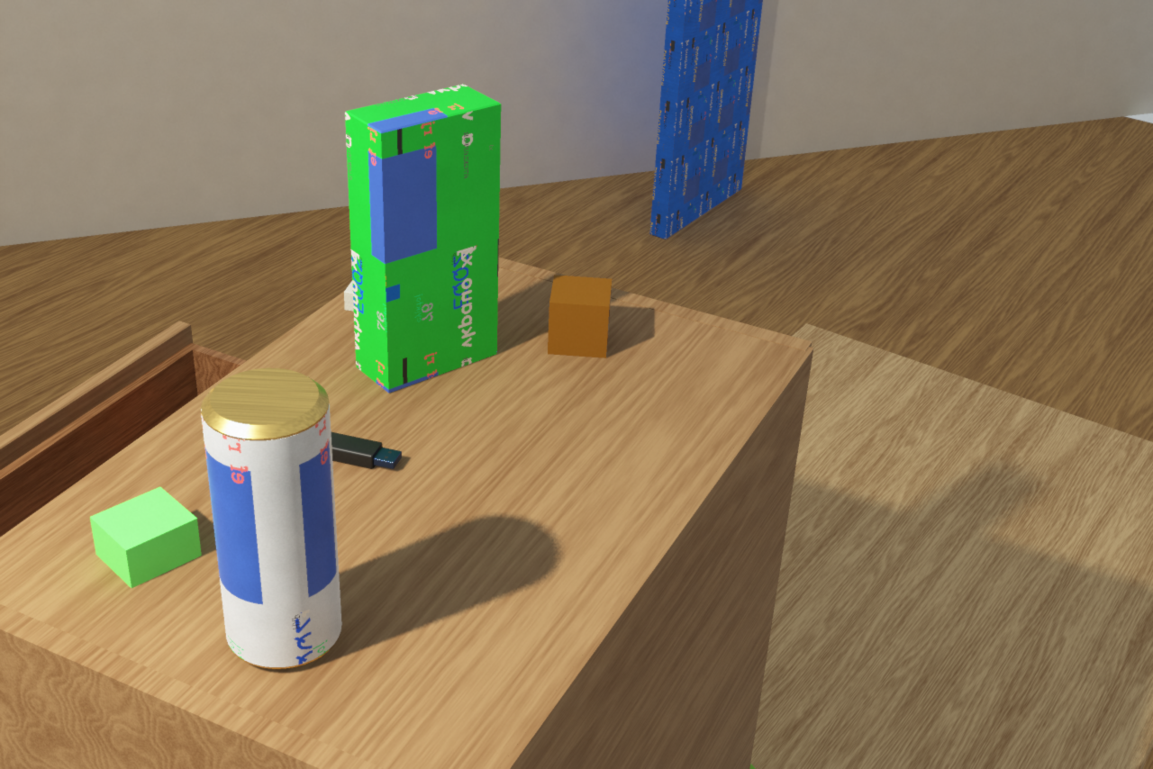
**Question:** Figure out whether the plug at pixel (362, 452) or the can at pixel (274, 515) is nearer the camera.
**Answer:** The can is the nearer one.

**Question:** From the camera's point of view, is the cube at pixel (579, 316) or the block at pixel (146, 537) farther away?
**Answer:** The cube is deeper.

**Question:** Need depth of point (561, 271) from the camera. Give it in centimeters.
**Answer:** Approximately 377.0 cm.

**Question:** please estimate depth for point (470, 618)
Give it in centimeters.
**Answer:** Estimated at 69.1 cm.

